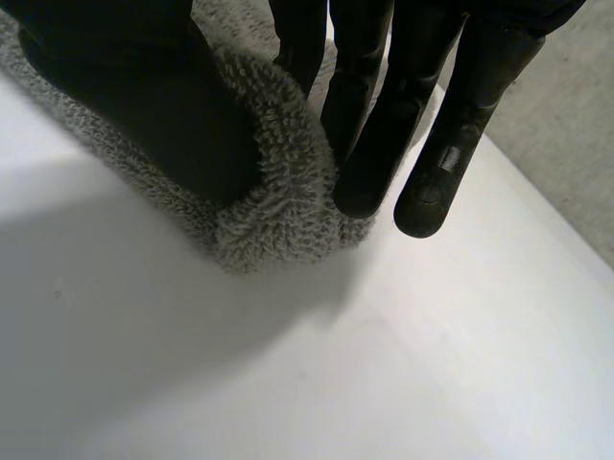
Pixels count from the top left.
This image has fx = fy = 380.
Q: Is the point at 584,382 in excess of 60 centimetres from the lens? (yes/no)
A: No
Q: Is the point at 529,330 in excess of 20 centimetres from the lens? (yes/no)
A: Yes
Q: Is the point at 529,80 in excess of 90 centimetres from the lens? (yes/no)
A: No
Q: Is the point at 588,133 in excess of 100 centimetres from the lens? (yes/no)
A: No
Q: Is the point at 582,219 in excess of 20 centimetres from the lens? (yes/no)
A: Yes
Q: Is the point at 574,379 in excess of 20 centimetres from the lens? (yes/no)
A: Yes
